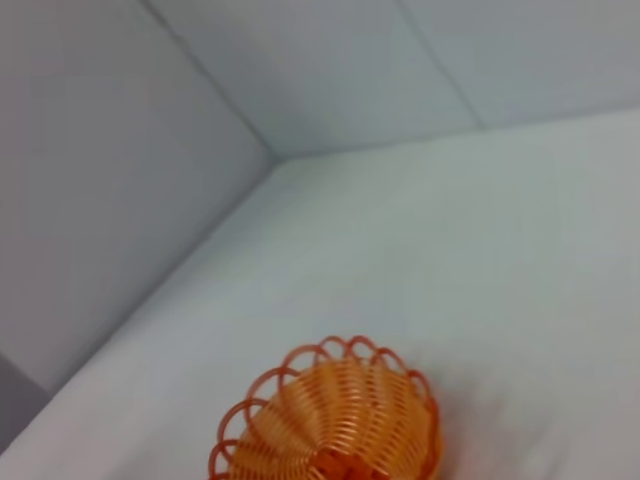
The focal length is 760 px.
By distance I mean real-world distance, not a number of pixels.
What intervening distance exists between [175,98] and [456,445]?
714 mm

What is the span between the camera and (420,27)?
64.0 cm

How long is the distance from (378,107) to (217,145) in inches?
12.49

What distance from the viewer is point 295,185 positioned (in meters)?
0.911

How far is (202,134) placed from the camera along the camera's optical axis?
1017 millimetres

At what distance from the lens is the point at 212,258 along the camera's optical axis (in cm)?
90.0

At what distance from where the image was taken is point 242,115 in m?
1.025

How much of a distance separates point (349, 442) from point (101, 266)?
58.7cm

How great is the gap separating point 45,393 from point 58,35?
423 millimetres

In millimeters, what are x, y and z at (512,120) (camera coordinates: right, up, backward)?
(165, 103, -648)

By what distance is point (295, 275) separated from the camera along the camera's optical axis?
704mm

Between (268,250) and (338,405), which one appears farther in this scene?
(268,250)

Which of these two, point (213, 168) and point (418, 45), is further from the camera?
point (213, 168)

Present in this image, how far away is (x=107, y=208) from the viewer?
0.955 metres

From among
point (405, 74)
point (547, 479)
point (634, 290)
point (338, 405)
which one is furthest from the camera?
point (405, 74)

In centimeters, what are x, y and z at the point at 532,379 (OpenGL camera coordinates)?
(11.1, -7.3, -39.9)

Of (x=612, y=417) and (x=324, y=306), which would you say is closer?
(x=612, y=417)

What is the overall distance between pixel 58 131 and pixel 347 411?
2.023ft

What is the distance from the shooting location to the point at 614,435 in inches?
13.35

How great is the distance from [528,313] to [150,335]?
1.631ft

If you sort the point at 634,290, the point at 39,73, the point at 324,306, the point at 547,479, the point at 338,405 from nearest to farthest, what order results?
the point at 547,479 → the point at 634,290 → the point at 338,405 → the point at 324,306 → the point at 39,73

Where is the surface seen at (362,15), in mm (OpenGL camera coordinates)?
(38, 203, -685)

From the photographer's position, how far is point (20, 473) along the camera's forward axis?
0.773 m
